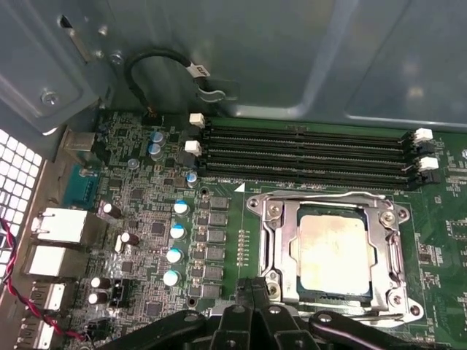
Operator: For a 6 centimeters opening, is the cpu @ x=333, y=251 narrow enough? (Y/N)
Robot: Y
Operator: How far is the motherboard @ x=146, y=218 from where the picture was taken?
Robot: 18.1 centimeters
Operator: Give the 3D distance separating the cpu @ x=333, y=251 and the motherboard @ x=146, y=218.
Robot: 11.4 centimeters
